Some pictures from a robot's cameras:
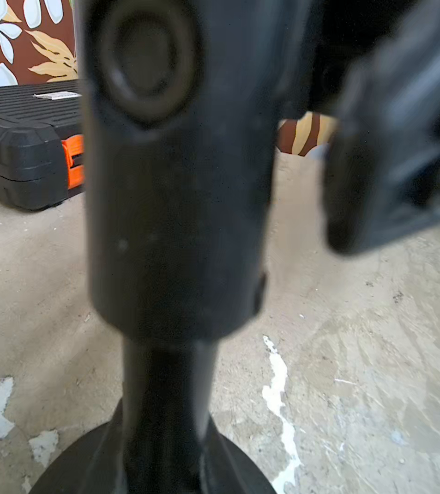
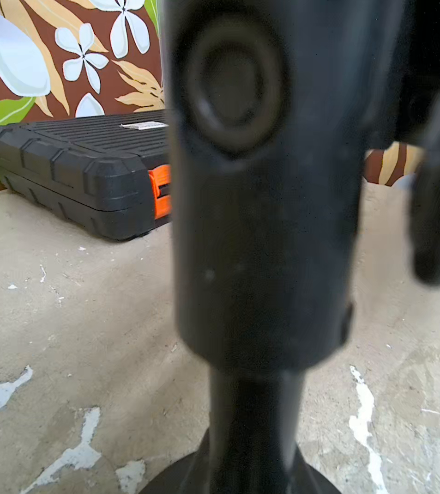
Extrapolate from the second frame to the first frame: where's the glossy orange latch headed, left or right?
left
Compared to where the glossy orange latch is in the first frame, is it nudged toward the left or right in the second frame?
right
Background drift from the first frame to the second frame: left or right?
right
